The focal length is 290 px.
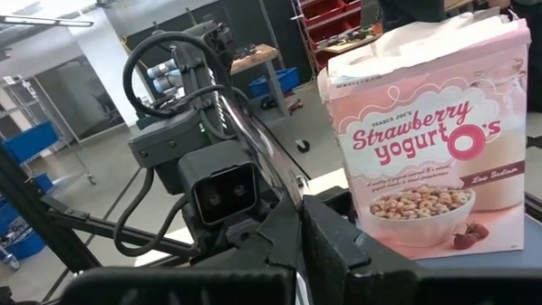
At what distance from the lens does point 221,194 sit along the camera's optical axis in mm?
208

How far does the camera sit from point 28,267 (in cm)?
269.6

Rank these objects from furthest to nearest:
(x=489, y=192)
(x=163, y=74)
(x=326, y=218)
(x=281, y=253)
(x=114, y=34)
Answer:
(x=114, y=34) → (x=163, y=74) → (x=489, y=192) → (x=326, y=218) → (x=281, y=253)

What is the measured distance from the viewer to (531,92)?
1962 mm

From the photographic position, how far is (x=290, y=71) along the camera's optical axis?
347.6 cm

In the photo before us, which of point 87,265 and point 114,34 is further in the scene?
point 114,34

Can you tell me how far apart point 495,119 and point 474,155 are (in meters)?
0.043

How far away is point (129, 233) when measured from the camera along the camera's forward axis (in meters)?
0.507

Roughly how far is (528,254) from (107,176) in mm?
4662

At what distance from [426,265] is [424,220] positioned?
7.6 cm

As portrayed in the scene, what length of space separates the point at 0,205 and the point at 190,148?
4048 millimetres

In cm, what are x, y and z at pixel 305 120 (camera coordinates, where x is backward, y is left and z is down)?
(-337.8, -40.0, -36.2)

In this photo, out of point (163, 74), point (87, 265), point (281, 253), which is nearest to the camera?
point (281, 253)

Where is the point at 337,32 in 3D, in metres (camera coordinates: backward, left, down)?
(-3.680, -0.832, -1.504)

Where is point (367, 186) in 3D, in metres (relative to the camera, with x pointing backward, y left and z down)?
(-0.373, -0.123, 0.044)

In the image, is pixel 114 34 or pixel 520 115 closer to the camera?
pixel 520 115

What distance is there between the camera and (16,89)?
3.648 meters

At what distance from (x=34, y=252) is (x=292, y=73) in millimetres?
3357

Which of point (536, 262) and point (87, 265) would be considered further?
point (87, 265)

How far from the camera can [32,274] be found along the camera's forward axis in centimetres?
256.0

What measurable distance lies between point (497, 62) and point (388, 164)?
5.66 inches

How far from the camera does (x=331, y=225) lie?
0.257 ft

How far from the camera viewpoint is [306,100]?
3998 mm
